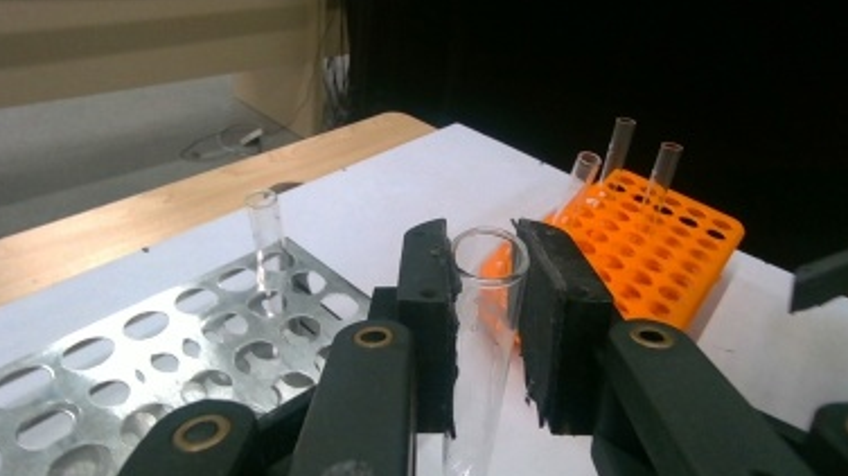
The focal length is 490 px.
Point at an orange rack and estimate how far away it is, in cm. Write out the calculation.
Location: (657, 251)
Edge pixels: (572, 204), (711, 287)
Apparent size = sqrt((711 - 572)^2 + (287 - 204)^2) = 162 px
Real size ≈ 11.9 cm
Distance from the camera = focal length * real size / apparent size = 490 * 11.9 / 162 = 36.0 cm
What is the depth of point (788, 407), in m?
0.329
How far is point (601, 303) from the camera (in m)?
0.076
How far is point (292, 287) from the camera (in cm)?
24.7
